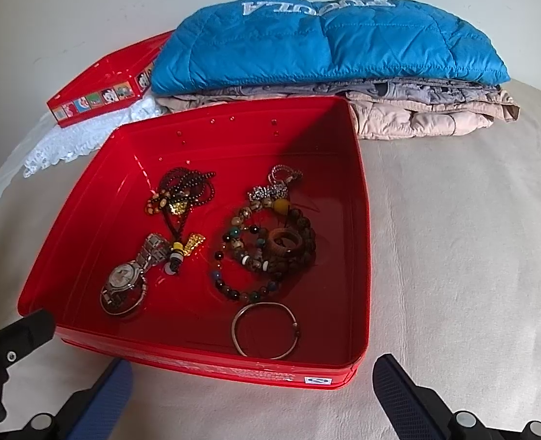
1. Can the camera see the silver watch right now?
Yes
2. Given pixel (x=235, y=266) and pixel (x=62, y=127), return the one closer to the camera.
Pixel (x=235, y=266)
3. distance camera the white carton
Can't see any white carton
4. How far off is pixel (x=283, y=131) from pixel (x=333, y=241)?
About 12.7cm
